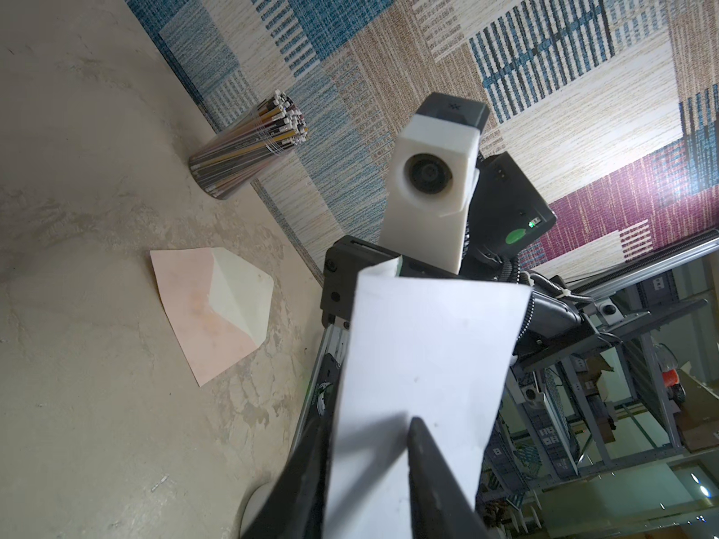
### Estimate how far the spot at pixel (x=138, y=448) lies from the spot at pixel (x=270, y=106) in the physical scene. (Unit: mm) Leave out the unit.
418

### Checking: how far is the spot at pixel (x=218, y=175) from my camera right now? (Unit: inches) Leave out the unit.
19.6

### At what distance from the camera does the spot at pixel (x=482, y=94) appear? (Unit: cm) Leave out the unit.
58.1

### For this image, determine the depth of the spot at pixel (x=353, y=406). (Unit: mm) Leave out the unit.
81

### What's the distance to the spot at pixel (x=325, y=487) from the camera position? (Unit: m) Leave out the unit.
0.080

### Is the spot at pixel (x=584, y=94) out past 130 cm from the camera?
no

